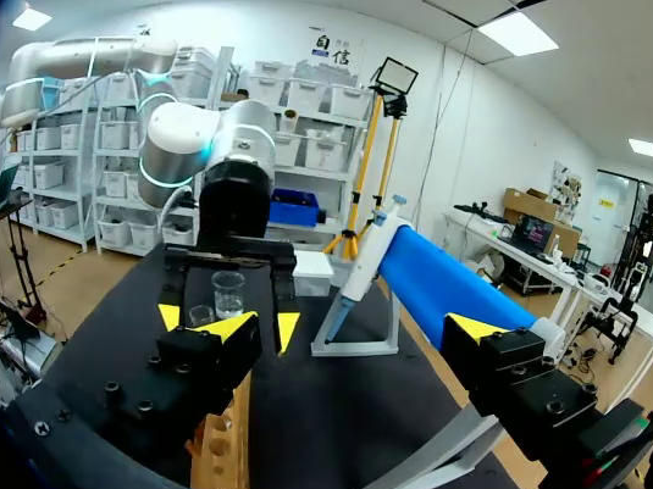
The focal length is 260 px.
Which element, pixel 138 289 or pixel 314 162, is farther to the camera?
pixel 314 162

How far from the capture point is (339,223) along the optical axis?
2093mm

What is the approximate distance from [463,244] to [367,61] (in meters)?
2.247

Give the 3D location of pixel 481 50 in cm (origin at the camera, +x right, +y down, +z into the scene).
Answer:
(158.8, -203.9, 176.2)

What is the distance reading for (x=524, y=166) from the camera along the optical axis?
2583 mm

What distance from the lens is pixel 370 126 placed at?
1.651m

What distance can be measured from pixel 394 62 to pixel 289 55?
3.640 ft

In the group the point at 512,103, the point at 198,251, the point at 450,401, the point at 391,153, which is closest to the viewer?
the point at 198,251

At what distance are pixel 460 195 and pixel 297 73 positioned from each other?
217.1cm

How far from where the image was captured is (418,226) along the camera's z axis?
2654mm

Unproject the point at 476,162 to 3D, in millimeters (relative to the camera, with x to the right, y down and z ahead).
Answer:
(1713, -927, 2490)

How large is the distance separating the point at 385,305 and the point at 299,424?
392 mm

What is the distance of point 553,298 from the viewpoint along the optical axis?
7.694 feet

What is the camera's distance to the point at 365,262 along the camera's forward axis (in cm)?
31.6

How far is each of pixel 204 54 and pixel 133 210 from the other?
1.566 metres

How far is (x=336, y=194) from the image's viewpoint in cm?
243.9

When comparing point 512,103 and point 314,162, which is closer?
point 314,162

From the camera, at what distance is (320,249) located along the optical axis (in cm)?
230.3

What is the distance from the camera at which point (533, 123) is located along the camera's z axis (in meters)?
2.375

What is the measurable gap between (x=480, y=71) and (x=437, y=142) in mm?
1139

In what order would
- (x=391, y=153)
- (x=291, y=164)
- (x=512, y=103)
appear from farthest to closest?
(x=512, y=103) > (x=391, y=153) > (x=291, y=164)

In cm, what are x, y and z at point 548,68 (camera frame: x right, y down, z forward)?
(225.6, -179.7, 141.1)

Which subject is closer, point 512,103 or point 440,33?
point 440,33
